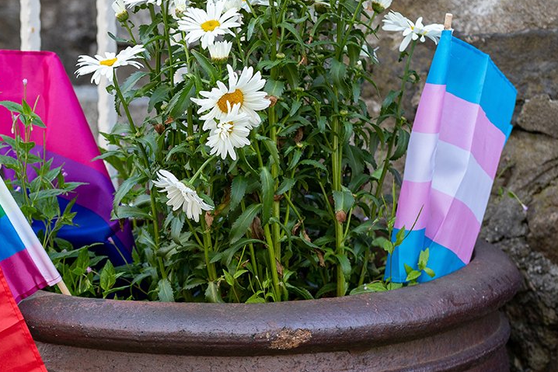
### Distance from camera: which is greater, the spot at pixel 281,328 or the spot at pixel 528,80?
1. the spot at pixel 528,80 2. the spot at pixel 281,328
1.

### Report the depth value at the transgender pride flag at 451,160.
4 feet

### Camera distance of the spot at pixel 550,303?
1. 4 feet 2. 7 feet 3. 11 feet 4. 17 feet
1.

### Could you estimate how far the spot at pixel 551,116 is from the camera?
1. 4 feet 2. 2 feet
1.

